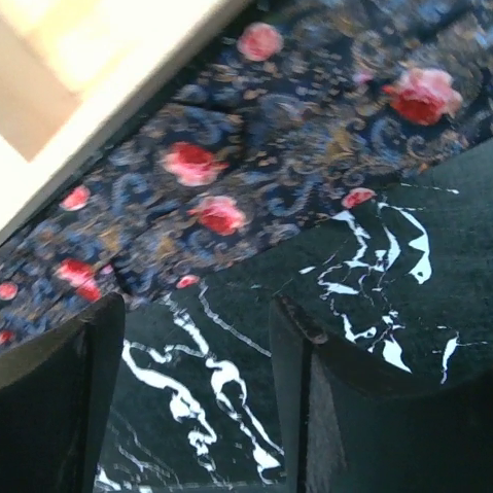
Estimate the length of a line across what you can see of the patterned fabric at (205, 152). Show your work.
True span ≈ 6.9 cm
Opposite edges: (177, 94), (254, 255)
Apparent span = √((254 − 177)² + (255 − 94)²) = 178 px
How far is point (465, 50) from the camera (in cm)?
12.3
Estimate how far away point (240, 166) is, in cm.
16.6
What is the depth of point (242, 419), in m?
0.259
